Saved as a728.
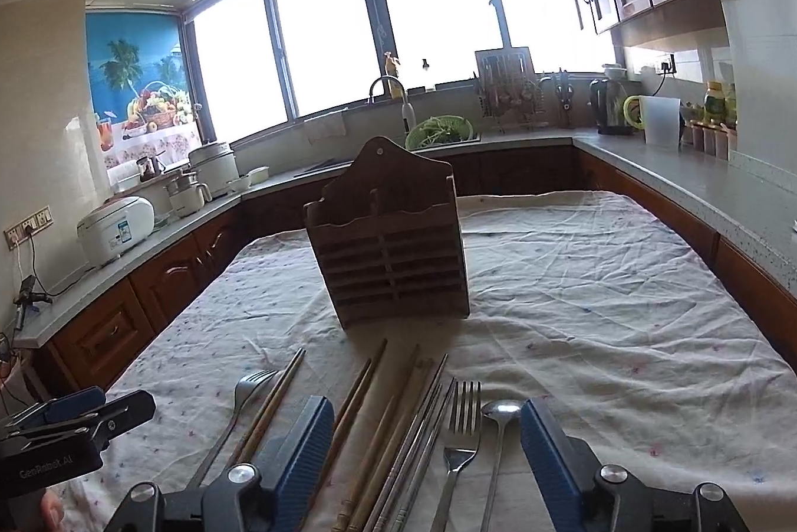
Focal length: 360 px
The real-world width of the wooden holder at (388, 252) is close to 14.5 centimetres.
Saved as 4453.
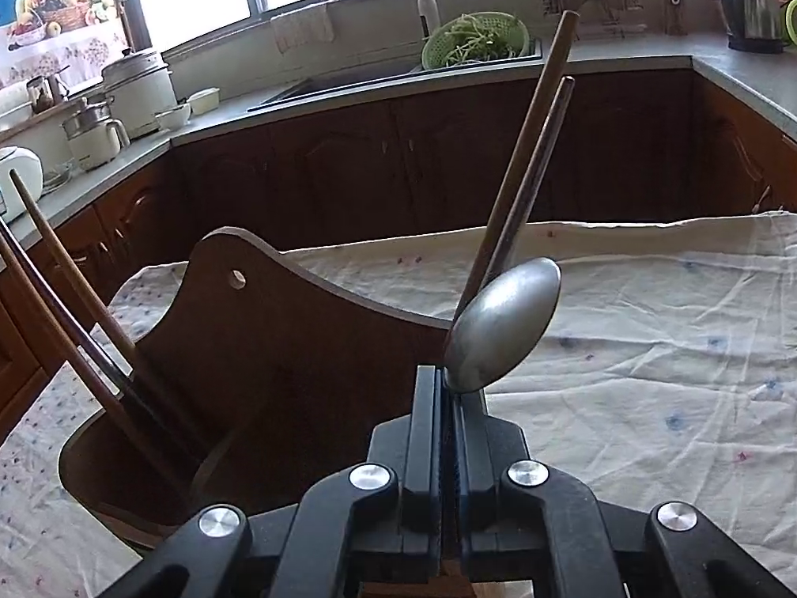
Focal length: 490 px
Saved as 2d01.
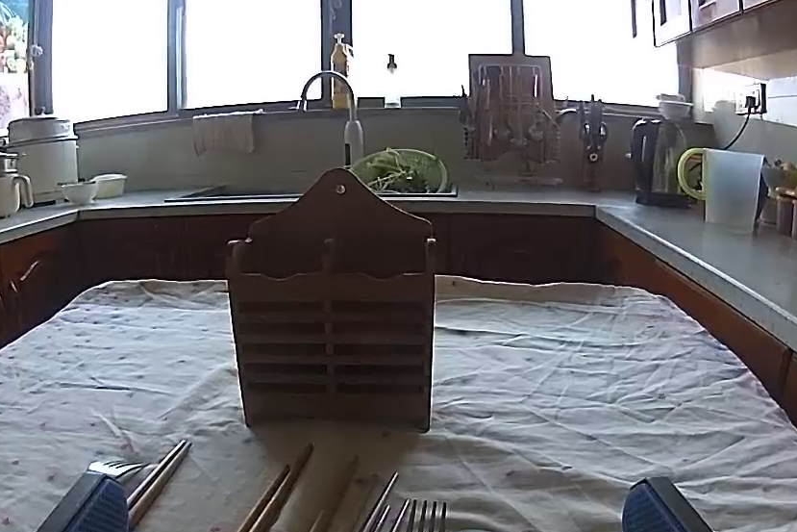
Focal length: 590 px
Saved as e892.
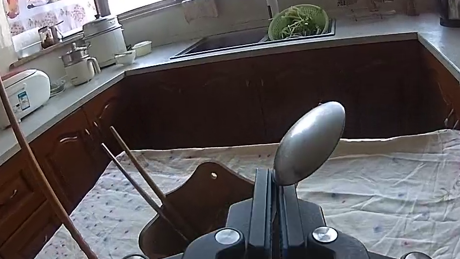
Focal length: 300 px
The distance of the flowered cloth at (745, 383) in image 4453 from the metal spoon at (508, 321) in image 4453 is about 24.3 centimetres.
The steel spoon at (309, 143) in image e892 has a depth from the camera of 10.5 centimetres.
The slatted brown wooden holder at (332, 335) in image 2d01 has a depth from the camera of 41.7 centimetres.
